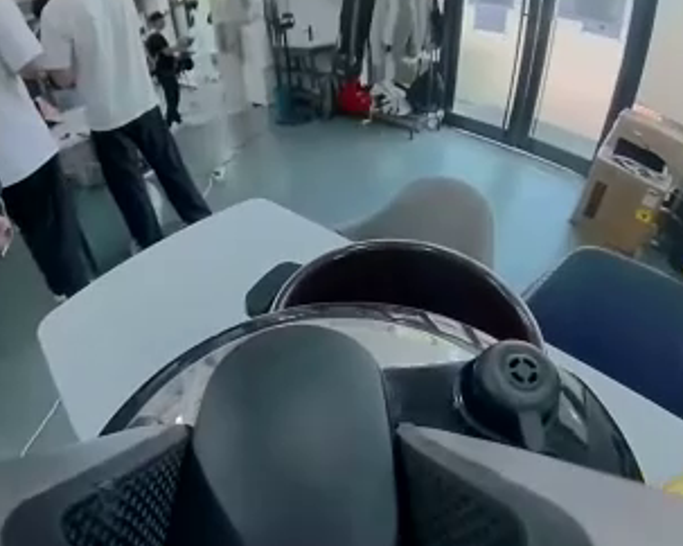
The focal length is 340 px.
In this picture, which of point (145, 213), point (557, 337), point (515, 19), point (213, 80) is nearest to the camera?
point (557, 337)

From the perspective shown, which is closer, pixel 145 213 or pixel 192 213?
pixel 145 213

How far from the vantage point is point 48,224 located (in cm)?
128.9

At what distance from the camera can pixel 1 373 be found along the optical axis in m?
1.38

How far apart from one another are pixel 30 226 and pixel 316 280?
5.600ft

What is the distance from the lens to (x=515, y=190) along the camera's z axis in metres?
2.85

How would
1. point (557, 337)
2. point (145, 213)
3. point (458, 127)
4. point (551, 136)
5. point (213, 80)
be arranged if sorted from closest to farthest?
point (557, 337) → point (145, 213) → point (551, 136) → point (458, 127) → point (213, 80)

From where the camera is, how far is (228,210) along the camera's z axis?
91.9 cm

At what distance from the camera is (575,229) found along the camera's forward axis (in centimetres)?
244.8

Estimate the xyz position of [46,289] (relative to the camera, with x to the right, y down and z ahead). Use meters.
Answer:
(-2.039, 0.130, 1.857)

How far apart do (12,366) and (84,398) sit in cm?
174.7

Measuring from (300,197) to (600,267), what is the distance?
2.34m

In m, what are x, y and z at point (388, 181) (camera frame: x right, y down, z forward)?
(0.423, -0.793, 2.943)

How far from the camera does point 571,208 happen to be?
265.3cm

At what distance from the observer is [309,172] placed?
310.0 centimetres

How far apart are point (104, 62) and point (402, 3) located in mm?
2874

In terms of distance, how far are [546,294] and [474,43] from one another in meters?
3.57

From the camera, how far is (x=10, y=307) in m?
1.72

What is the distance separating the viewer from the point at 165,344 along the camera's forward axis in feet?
1.94

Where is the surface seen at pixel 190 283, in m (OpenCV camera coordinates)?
(-0.334, 0.024, 0.710)

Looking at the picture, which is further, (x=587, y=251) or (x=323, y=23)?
(x=323, y=23)

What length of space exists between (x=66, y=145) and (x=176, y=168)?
2.311 feet

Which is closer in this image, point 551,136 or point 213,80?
point 551,136
